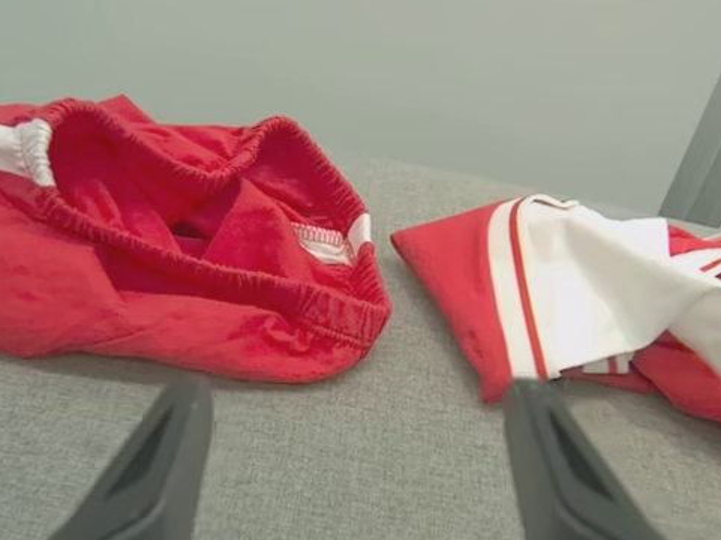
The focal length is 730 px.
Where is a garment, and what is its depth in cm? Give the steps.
Position in the image: (71, 225)
Edge pixels: (73, 349), (98, 104)
Span in the image = √((98 - 73)² + (349 - 104)²) = 246 px
Actual span ≈ 9.2 cm
Distance from the camera = focal length × actual span / span in the image = 730 × 9.2 / 246 = 27.3 cm
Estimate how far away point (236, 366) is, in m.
0.260
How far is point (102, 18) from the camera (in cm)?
75.0
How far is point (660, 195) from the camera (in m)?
0.789
